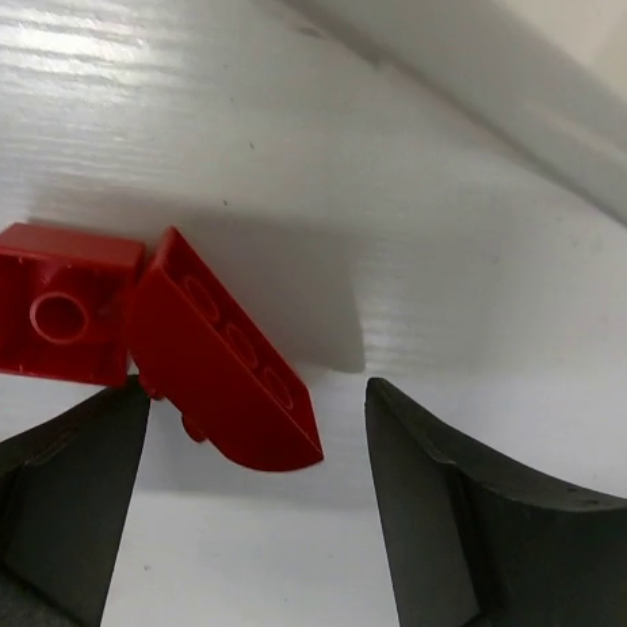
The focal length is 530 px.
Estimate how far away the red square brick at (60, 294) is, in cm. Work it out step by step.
Physical size ≈ 3.6 cm
Edge pixels: (49, 379), (69, 230)
Size in pixels = sqrt((69 - 49)^2 + (379 - 230)^2) = 150 px
Distance from the camera = focal length * physical size / size in pixels = 530 * 3.6 / 150 = 12.7 cm
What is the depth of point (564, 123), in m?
0.13
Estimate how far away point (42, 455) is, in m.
0.09
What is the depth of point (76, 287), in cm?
11.8
